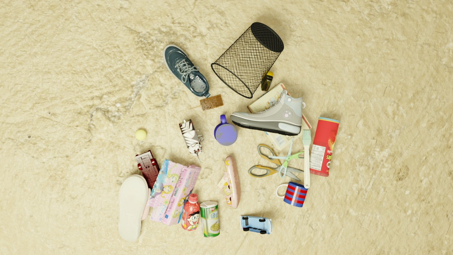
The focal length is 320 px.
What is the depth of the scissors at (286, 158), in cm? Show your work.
Edge pixels: (278, 172), (303, 151)
Actual span parallel to the image plane ≈ 12.4 cm
Span in pixels = √((303 - 278)² + (172 - 151)²) = 33 px
Distance = focal length · actual span / span in pixels = 320 · 12.4 / 33 = 120.2 cm
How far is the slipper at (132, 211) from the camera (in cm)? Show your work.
Edge pixels: (138, 175), (122, 238)
Actual span parallel to the image plane ≈ 23.8 cm
Span in pixels = √((138 - 122)² + (238 - 175)²) = 65 px
Distance = focal length · actual span / span in pixels = 320 · 23.8 / 65 = 117.2 cm
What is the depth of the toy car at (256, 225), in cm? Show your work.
Edge pixels: (240, 223), (272, 226)
Actual span parallel to the image plane ≈ 11.9 cm
Span in pixels = √((272 - 240)² + (226 - 223)²) = 32 px
Distance = focal length · actual span / span in pixels = 320 · 11.9 / 32 = 119.0 cm
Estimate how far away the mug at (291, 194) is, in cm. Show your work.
Edge pixels: (276, 187), (305, 197)
Actual span parallel to the image plane ≈ 11.5 cm
Span in pixels = √((305 - 276)² + (197 - 187)²) = 31 px
Distance = focal length · actual span / span in pixels = 320 · 11.5 / 31 = 118.7 cm
